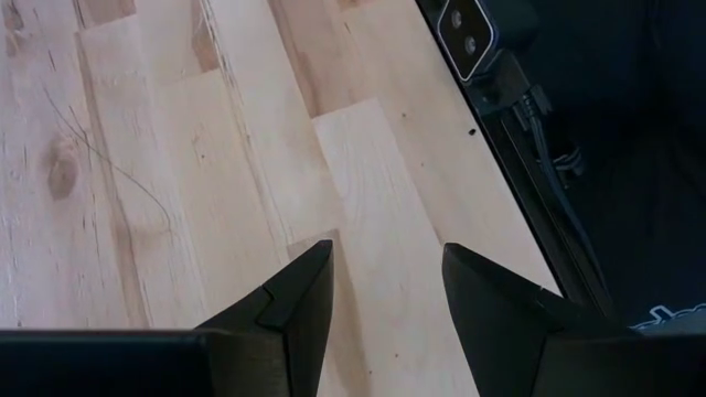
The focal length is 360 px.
Query: In terms of distance to the camera, which is greater: the spot at pixel column 24, row 206 or the spot at pixel column 448, row 265?
Result: spot at pixel column 24, row 206
Query: How far does the camera sit from the spot at pixel column 461, row 365 in m? Leave out the unit.
Result: 0.186
Query: Check whether the distance from the camera to the spot at pixel column 43, row 188 is below 0.1 meters. (Y/N)
Result: N.
Query: How far from the camera would you say the spot at pixel column 177, row 85 is in m? Leave out the unit.
Result: 0.231
Query: i need the depth for the spot at pixel column 532, row 271
Measure in m. Leave out the unit.
Result: 0.196
Query: Please verify whether the lens is less than 0.4 meters from the spot at pixel column 394, row 258. (Y/N)
Result: Y.
Query: Give the 3D distance separating the spot at pixel column 532, row 271 and the spot at pixel column 43, row 188. Measure in m. Leave out the unit.
Result: 0.292
Query: how far the spot at pixel column 394, row 258 from the spot at pixel column 448, row 265
Measure in m. Leave out the unit.
Result: 0.098
